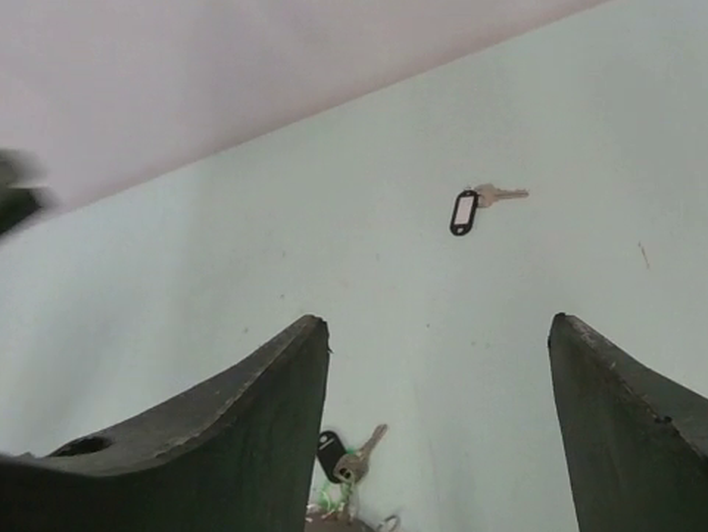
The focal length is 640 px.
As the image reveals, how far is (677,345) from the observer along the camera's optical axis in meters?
0.415

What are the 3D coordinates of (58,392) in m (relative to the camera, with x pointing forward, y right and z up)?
(0.723, -0.311, -0.135)

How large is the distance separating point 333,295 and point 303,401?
47.5 cm

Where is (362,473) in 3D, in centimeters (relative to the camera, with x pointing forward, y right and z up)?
(48.7, 0.8, -15.8)

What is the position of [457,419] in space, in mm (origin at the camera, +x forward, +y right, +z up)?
(472, 78, -115)

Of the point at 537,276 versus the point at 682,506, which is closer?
the point at 682,506

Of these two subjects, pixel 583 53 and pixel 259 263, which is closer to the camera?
pixel 583 53

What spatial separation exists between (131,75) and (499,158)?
1.408 feet

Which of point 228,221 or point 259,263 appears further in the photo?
point 228,221

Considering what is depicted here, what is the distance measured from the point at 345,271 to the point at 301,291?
0.158 ft

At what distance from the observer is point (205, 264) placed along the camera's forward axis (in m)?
0.716

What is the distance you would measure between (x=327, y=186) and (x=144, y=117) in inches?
10.31

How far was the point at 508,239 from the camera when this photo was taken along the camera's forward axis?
533 mm

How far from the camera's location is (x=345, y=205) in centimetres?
65.6

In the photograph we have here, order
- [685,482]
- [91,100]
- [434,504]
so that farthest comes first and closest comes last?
[91,100] > [434,504] > [685,482]

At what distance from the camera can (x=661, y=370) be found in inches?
16.24

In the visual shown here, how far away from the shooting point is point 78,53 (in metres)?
0.719

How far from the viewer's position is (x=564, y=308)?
1.550 ft

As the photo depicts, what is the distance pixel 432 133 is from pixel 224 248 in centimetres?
25.7

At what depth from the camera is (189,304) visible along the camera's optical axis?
693 mm

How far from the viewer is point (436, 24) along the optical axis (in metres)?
0.669

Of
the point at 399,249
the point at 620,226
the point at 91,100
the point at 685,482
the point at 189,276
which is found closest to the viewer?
the point at 685,482

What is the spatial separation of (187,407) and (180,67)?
69.9 cm
